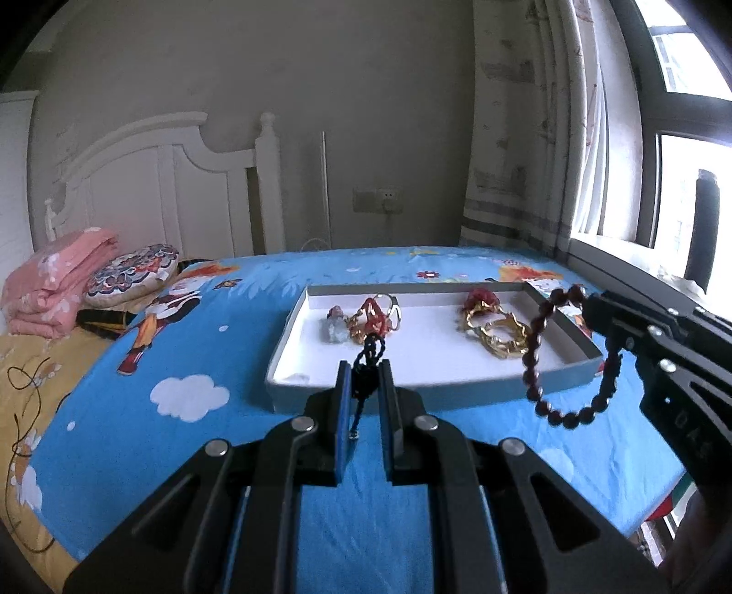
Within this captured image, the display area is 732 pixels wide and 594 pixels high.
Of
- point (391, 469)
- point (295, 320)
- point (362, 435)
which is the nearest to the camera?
point (391, 469)

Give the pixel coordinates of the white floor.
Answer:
(566, 358)

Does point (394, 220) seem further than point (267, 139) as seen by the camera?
Yes

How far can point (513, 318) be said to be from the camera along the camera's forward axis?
28.5 cm

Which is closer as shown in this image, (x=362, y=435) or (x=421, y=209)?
(x=362, y=435)

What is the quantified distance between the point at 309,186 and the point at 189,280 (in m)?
0.648

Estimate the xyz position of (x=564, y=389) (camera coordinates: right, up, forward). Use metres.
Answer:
(0.182, -0.082, 0.201)

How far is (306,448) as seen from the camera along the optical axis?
0.071 m

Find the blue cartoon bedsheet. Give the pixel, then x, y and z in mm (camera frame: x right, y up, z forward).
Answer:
(192,347), at (-197, -54, 277)

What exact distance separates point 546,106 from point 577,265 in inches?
16.64

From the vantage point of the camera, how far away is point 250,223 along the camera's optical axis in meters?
0.975

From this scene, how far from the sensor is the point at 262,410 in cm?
20.3

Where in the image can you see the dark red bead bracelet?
(536, 330)

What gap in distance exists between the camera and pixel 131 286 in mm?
580

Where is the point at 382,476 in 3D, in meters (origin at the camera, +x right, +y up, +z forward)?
(0.011, -0.111, 0.152)

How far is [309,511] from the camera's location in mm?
129

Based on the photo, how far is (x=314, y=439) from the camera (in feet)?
0.242

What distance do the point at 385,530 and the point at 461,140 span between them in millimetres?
1139

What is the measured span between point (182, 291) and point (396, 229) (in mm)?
820

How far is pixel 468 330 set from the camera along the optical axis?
290 millimetres
